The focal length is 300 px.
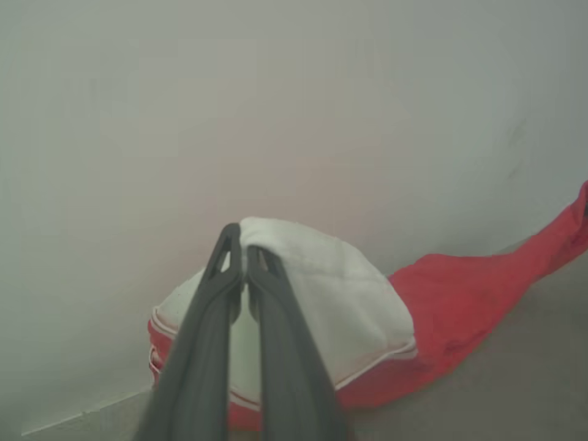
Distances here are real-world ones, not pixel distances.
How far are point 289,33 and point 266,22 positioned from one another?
2.5 centimetres

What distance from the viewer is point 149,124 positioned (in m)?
0.251

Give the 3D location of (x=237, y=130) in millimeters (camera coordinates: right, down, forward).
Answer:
(-56, -91, 292)

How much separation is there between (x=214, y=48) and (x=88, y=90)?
0.112 m

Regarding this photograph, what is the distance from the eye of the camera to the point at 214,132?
28.2cm

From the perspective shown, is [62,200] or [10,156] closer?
[10,156]

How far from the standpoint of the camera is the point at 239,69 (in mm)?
269

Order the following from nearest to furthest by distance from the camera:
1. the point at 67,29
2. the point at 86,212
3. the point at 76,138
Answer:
the point at 67,29
the point at 76,138
the point at 86,212

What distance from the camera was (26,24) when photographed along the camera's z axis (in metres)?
0.185

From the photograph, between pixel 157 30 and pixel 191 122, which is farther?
pixel 191 122

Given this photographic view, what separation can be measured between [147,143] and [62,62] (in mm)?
88

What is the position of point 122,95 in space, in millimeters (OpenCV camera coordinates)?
(-143, -106, 233)

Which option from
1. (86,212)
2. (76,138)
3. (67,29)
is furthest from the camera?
(86,212)

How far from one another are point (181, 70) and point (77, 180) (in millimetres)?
134

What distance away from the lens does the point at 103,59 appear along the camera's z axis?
21.6 cm

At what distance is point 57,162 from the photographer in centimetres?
23.0

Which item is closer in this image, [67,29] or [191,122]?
[67,29]

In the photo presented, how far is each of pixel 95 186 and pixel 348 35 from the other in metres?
0.290

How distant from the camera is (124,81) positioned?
0.229 meters

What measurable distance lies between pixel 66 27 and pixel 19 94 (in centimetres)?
6.4

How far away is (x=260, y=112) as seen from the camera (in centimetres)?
29.5

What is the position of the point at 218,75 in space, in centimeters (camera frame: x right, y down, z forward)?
(-6.8, -13.3, 26.2)

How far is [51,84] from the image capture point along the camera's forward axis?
0.207 meters
